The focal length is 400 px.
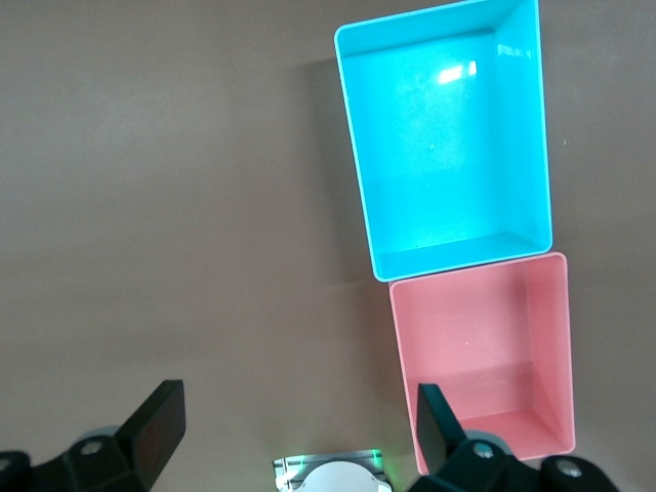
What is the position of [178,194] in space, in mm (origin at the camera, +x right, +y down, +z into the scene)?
(-232, -82, 605)

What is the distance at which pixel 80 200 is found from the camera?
0.606 meters

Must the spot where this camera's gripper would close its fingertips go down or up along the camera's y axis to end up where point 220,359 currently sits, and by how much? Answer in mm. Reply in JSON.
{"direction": "down", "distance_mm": 128}

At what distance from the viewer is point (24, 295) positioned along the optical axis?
2.093ft

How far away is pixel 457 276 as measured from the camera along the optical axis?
0.637 metres

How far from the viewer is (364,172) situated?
0.602 meters

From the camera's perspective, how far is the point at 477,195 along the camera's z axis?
610 millimetres

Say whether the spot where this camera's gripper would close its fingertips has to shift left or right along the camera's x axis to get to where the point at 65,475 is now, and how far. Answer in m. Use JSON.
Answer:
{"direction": "left", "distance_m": 0.055}

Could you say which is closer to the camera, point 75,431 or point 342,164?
point 342,164

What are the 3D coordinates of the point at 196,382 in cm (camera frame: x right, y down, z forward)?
(-23.0, 23.1, 67.6)

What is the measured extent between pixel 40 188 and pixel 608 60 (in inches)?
34.02

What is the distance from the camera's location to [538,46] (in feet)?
1.537

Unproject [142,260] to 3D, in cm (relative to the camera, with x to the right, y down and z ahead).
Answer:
(-29.8, 2.1, 62.8)

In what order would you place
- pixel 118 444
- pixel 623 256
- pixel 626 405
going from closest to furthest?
pixel 118 444 < pixel 623 256 < pixel 626 405

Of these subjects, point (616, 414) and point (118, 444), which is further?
point (616, 414)

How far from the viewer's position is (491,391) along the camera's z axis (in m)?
0.685

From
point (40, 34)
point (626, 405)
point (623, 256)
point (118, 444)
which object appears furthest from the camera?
point (626, 405)

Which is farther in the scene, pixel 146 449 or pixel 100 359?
pixel 100 359

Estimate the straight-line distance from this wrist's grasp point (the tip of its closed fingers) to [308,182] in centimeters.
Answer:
46.8

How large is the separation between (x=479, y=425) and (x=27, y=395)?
78.2 cm

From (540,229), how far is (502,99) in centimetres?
19.4

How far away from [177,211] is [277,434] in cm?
42.1

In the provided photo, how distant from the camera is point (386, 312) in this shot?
650 millimetres

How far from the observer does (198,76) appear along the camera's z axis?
56.8 centimetres

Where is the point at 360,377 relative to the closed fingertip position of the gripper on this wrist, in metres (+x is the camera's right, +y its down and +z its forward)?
(0.062, 0.162, 0.512)

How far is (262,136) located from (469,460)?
1.807ft

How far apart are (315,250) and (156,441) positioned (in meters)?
0.506
